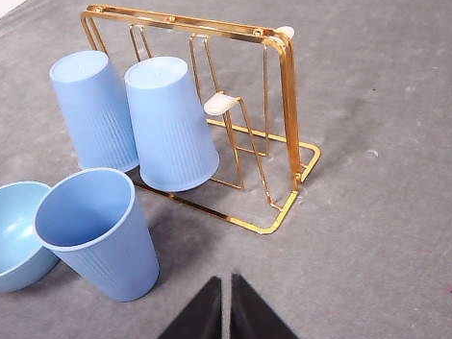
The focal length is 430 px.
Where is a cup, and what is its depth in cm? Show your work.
Position in the image: (88, 219)
Edges: (73, 175), (114, 298)
Size in the image = sqrt((114 - 73)^2 + (298 - 175)^2) = 130 px
Real size ≈ 11.4 cm
Depth = focal length * real size / size in the image = 430 * 11.4 / 130 = 37.7 cm
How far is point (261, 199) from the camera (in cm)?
44.6
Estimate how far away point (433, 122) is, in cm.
46.8
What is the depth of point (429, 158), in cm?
43.6
